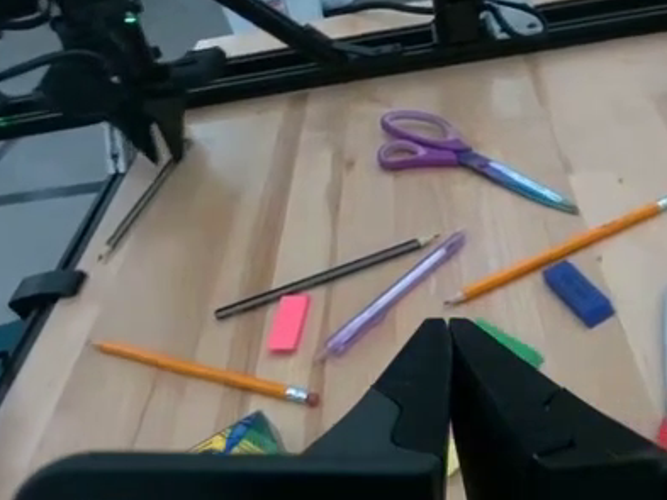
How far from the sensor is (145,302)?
1.443 feet

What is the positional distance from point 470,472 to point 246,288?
348mm

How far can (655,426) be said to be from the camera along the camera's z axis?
27.3 centimetres

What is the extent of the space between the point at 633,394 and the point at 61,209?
2224 millimetres

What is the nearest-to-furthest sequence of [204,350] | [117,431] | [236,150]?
[117,431] < [204,350] < [236,150]

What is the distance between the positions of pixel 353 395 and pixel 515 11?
457 mm

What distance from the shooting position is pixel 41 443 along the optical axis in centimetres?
37.1

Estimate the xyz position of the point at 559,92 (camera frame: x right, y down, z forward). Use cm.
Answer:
(21.3, -14.9, 49.8)

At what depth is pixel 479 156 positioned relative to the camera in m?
0.449

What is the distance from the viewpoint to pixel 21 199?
226.7cm

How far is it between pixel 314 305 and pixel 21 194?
2.285 metres

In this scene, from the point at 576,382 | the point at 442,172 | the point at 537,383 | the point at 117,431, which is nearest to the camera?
the point at 537,383

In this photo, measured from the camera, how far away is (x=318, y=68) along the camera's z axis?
0.603 m

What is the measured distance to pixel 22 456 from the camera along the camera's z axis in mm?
368

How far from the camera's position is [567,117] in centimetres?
46.9

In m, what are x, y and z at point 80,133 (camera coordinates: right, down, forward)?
(-1.122, -0.526, 2.579)

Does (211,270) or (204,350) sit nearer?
(204,350)

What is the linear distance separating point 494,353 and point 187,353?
0.336 meters

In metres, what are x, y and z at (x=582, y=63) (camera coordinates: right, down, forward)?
(0.249, -0.187, 0.522)

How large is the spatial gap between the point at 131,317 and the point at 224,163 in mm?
186

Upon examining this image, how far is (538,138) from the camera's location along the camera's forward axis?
46.0 centimetres

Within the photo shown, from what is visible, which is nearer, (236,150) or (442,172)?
(442,172)

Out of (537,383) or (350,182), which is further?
(350,182)
